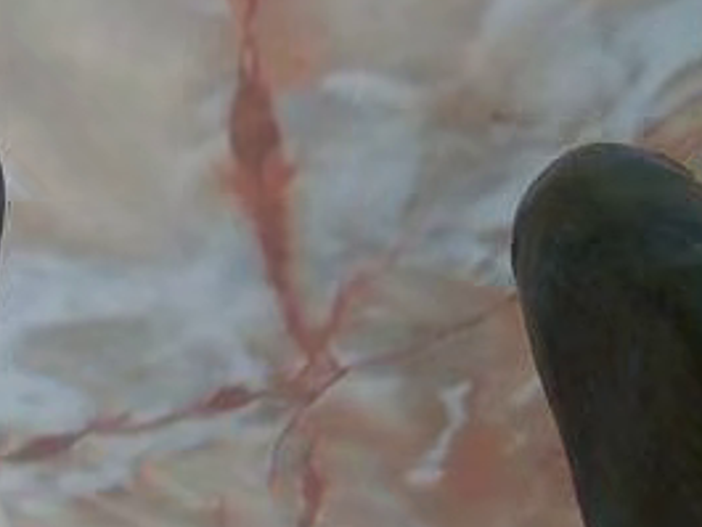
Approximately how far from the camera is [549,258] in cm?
10.0

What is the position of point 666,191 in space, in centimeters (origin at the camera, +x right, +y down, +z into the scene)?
(2.6, -0.6, 9.3)

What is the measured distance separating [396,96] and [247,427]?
0.180m

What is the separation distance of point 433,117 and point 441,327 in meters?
0.099

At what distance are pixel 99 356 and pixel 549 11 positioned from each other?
0.695ft

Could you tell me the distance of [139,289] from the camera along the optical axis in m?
0.374

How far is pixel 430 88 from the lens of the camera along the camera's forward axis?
312mm

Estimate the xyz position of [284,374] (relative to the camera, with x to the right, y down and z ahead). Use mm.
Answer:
(-27, 43, 413)

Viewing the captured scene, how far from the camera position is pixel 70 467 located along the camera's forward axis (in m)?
0.461

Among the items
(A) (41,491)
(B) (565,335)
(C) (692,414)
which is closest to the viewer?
(C) (692,414)

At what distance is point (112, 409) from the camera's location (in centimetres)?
42.8

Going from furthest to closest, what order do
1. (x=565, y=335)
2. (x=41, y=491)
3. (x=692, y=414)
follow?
(x=41, y=491) > (x=565, y=335) > (x=692, y=414)

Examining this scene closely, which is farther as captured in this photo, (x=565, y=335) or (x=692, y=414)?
(x=565, y=335)

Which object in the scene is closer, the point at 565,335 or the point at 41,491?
the point at 565,335

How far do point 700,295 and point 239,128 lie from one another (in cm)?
25.2

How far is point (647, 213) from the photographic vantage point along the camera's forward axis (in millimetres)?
90

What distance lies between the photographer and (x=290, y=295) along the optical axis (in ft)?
1.242

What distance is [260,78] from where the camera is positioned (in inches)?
12.07

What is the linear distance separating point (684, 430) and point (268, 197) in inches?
10.70

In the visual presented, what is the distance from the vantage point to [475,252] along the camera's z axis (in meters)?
0.365

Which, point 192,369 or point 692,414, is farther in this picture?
point 192,369

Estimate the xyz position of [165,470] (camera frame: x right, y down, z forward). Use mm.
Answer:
(-81, 89, 461)

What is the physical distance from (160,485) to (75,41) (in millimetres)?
240
